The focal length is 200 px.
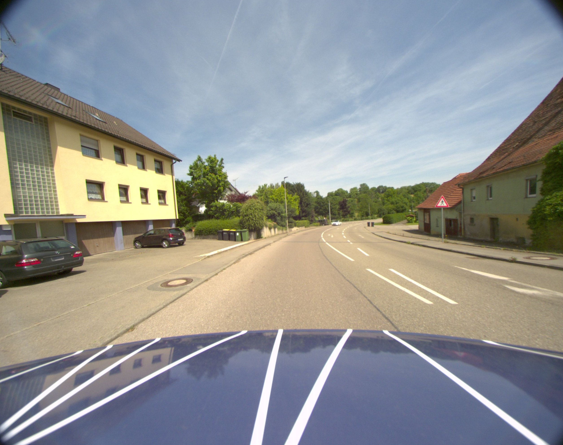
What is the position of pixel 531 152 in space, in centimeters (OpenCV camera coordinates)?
(1517, -420, 1251)

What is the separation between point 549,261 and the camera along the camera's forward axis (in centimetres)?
735

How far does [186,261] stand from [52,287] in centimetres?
408

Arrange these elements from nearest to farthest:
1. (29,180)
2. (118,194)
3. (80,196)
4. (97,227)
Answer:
1. (29,180)
2. (80,196)
3. (97,227)
4. (118,194)

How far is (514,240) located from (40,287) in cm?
2358

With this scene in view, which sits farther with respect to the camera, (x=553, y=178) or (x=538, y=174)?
(x=538, y=174)

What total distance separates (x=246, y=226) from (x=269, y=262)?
1010 centimetres

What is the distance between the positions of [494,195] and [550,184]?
22.3 feet

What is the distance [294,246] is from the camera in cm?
1508

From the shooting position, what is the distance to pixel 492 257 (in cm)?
867

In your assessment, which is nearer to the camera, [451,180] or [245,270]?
[245,270]

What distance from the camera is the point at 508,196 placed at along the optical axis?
13.3 meters

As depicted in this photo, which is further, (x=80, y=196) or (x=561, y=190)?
(x=80, y=196)

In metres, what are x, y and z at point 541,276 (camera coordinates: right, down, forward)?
(7.92, 1.63, 6.19)

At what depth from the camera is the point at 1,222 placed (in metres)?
9.19

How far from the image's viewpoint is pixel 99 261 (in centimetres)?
1119

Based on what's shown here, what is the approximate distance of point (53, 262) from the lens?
6.84 metres

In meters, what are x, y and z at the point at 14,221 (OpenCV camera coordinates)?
(-12.00, -0.03, 9.17)

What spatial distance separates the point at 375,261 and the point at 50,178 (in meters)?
17.6

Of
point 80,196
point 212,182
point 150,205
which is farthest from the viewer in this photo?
point 212,182

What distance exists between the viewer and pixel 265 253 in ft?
38.4

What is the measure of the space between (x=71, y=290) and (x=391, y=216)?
63349 millimetres

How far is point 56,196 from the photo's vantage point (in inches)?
454
